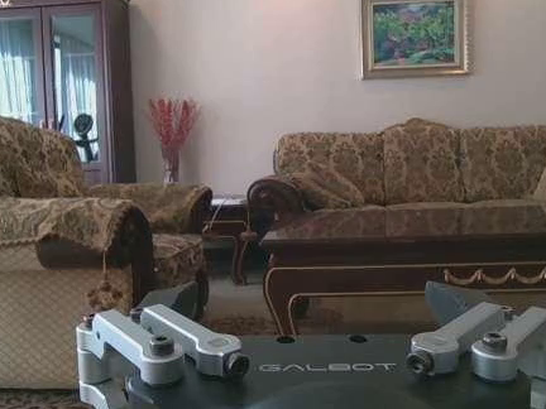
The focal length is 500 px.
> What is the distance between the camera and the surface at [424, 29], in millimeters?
3573 mm
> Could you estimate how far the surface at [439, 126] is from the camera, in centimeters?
344.7 cm
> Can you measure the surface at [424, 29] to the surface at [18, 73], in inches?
116.1 in
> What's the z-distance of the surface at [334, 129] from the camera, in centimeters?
371.1 cm
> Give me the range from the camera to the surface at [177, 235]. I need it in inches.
88.3 in
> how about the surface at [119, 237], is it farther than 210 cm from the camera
no
